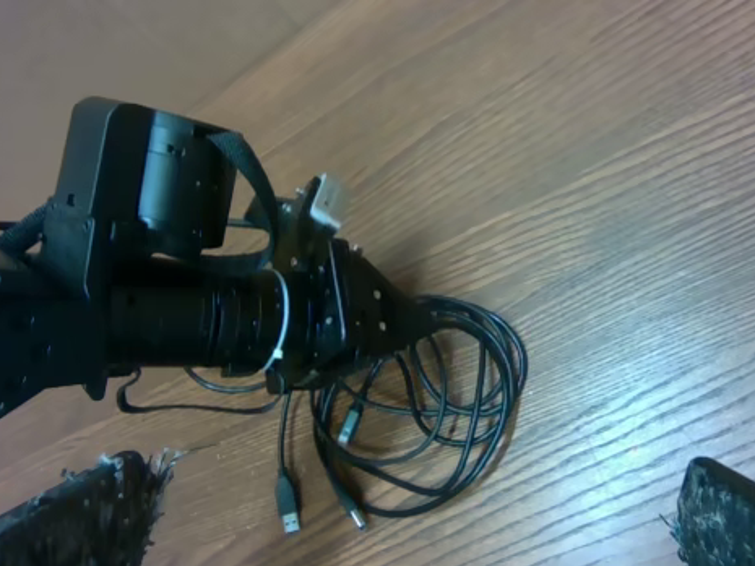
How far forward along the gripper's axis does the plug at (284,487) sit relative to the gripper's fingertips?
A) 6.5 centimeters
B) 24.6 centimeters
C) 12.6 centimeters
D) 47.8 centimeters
B
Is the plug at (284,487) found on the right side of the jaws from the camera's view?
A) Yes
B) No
B
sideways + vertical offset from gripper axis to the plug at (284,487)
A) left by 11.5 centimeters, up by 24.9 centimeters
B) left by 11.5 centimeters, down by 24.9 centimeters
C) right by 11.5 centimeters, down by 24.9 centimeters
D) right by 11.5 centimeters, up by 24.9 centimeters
B
